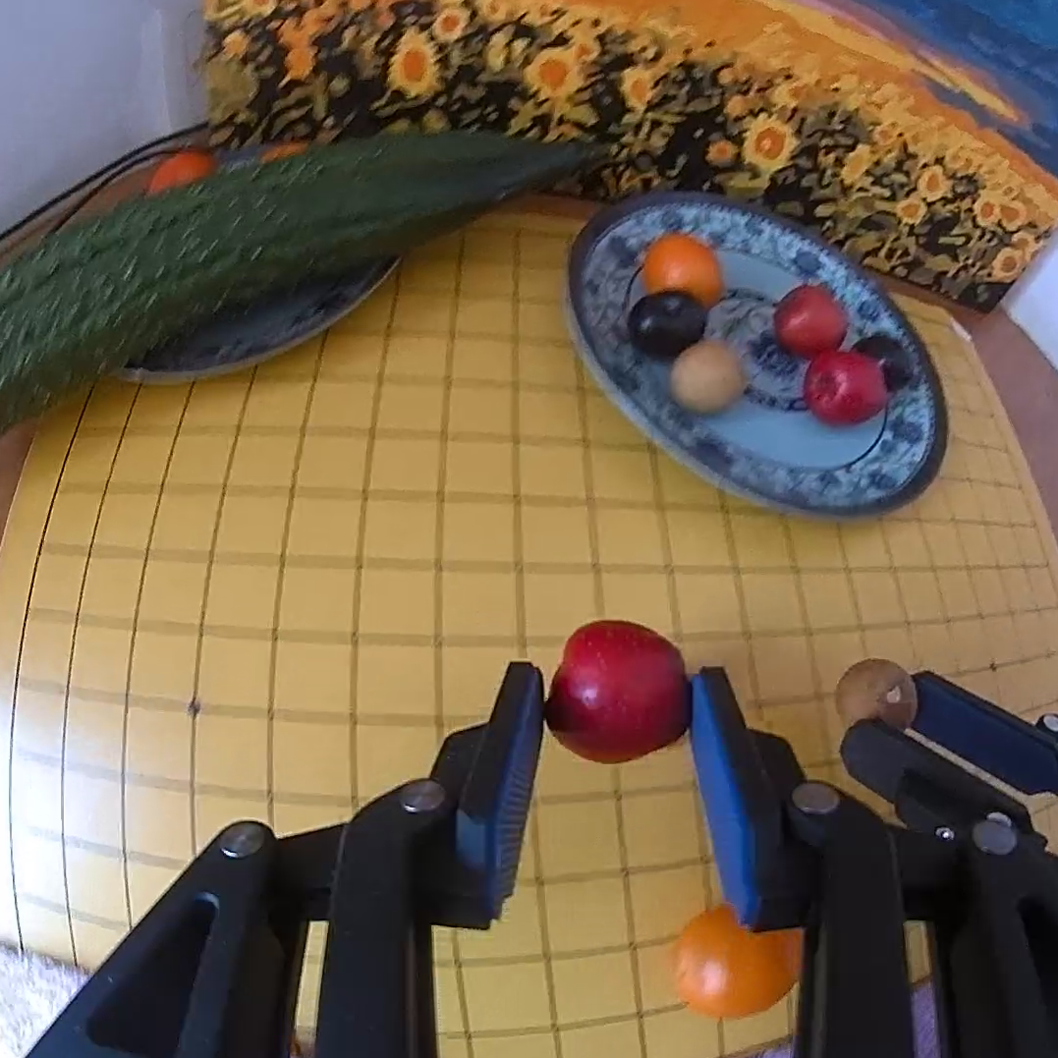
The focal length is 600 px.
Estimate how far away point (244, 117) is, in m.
0.20
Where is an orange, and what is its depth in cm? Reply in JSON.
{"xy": [728, 962], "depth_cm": 11.5}
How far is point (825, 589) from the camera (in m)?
0.20
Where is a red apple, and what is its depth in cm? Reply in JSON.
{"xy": [617, 691], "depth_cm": 11.2}
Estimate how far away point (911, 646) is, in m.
0.20
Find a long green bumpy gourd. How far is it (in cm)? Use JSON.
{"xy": [175, 270], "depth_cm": 13.2}
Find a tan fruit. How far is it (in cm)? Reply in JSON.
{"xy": [707, 376], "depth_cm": 19.7}
